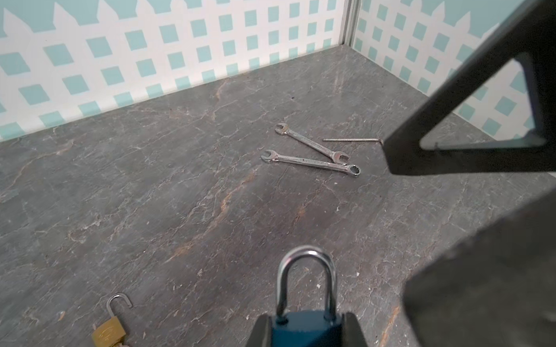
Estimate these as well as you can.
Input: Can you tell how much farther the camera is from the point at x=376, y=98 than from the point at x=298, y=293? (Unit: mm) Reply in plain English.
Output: The front-to-back separation from the point at x=298, y=293 back to the point at x=376, y=98 is 267 millimetres.
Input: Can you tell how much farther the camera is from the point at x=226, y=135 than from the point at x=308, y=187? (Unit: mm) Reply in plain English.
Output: The front-to-back separation from the point at x=308, y=187 back to the point at x=226, y=135 is 77 millimetres.
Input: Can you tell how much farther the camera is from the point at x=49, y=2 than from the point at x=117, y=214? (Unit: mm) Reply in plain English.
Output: The front-to-back separation from the point at x=117, y=214 back to the point at x=49, y=2 is 60 millimetres.
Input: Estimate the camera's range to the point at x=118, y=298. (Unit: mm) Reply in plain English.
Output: From where the picture was taken, the point at x=118, y=298 is about 314 millimetres away.
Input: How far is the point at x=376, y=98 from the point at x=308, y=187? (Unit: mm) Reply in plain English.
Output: distance from the point at x=376, y=98 to the point at x=308, y=187 is roughly 296 millimetres
